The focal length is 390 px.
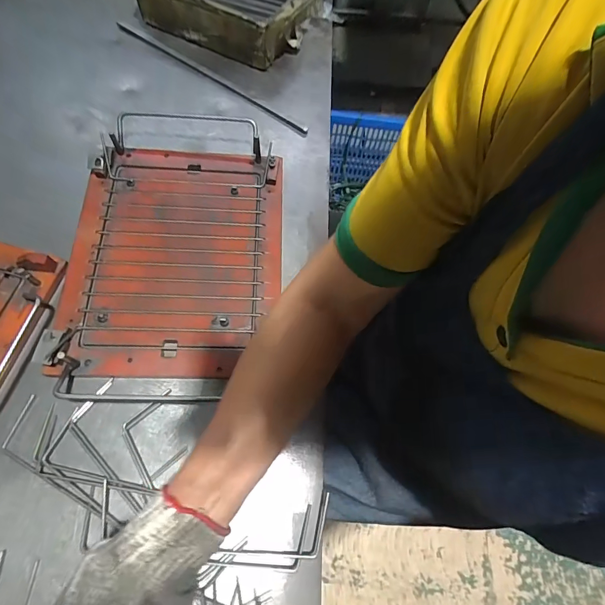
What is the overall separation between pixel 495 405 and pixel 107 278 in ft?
1.34

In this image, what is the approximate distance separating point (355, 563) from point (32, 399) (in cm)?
90.7

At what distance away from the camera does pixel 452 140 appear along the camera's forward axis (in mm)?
217

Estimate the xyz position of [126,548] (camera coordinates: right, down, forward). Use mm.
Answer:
(-120, 167, 266)

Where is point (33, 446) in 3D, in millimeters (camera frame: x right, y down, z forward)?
(-264, 141, 384)

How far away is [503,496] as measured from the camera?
268 mm

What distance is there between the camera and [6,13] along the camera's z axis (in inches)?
24.66

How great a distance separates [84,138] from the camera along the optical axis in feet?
1.83

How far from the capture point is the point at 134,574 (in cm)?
25.8

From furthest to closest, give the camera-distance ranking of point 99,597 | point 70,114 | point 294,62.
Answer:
point 294,62, point 70,114, point 99,597

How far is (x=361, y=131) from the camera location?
1.20 metres

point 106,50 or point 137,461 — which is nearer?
point 137,461

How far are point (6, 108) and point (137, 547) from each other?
60.9 cm

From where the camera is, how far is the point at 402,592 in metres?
0.97

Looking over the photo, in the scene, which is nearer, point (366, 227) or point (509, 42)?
point (509, 42)

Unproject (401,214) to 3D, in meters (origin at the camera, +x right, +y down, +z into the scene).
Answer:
(0.061, -0.054, 0.242)

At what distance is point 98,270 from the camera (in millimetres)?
449

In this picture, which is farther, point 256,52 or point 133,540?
point 256,52

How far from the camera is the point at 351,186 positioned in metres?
1.35

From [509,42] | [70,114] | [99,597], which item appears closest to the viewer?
[509,42]

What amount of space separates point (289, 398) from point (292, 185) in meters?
0.32

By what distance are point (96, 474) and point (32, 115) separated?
0.50m

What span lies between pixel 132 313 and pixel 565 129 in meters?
0.41
